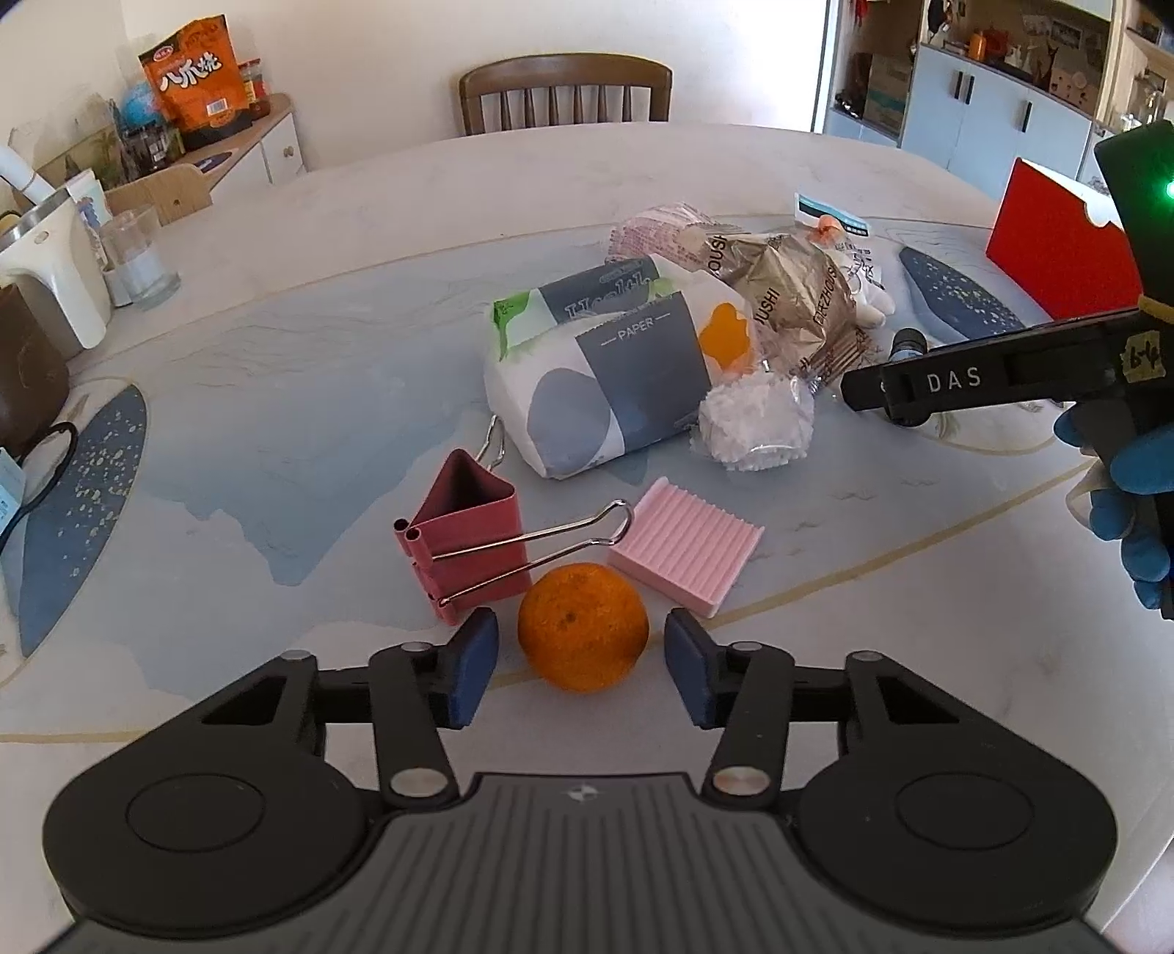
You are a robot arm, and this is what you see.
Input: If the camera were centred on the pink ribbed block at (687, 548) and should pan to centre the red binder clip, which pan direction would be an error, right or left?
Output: Right
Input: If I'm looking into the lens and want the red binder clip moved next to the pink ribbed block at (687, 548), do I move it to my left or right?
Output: Left
